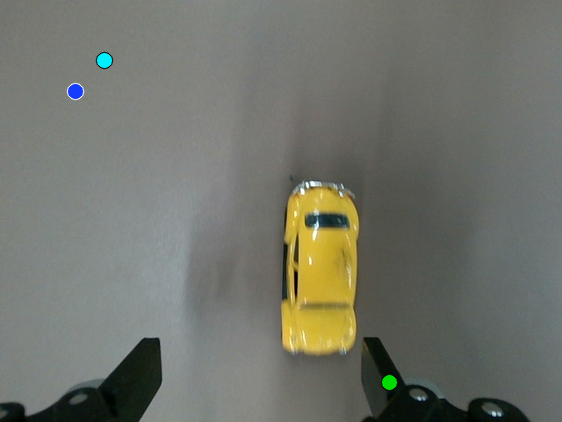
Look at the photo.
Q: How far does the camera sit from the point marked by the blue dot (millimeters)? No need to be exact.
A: 216 mm
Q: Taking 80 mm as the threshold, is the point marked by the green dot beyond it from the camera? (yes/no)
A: yes
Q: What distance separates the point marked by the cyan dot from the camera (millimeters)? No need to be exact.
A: 217 mm
